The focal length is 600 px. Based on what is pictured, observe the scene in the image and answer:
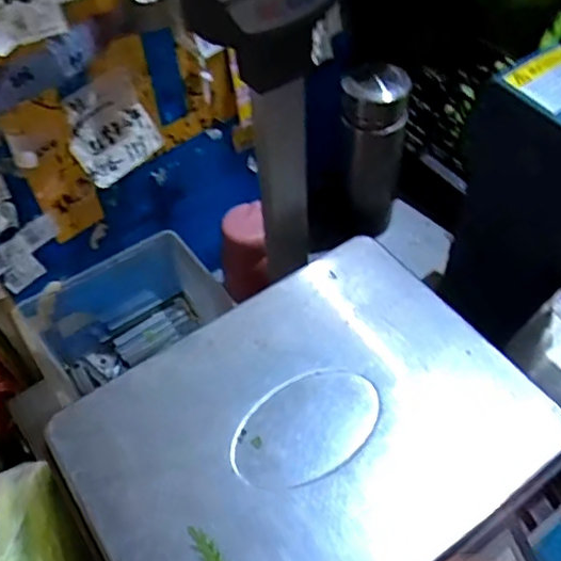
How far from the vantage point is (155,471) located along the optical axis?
0.440m

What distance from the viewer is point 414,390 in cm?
48.1

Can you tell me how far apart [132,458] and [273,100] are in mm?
292

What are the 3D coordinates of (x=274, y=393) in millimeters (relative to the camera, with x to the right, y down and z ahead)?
(-5, 91, 481)

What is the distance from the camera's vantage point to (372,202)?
79.5 centimetres

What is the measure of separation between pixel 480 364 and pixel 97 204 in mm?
407

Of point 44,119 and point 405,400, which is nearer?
point 405,400

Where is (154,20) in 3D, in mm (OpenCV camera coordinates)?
(-112, -231, 538)

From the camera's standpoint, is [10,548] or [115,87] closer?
[10,548]

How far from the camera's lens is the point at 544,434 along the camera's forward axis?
46.2cm

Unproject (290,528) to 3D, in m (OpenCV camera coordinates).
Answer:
(0.007, 0.175, 0.418)

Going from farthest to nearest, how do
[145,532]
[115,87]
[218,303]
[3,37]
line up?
1. [218,303]
2. [115,87]
3. [3,37]
4. [145,532]

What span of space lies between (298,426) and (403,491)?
0.302 ft

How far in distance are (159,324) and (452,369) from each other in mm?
373

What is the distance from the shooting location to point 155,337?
2.345ft

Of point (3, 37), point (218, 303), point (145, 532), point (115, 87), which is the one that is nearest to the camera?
point (145, 532)

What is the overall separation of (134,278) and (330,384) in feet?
1.040

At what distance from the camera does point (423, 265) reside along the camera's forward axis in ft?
2.634

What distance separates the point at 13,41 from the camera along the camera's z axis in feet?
1.520

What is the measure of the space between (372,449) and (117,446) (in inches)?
7.62

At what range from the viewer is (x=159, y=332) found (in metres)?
0.717

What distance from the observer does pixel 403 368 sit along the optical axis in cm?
49.4

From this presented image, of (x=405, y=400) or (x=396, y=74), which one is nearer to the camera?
(x=405, y=400)
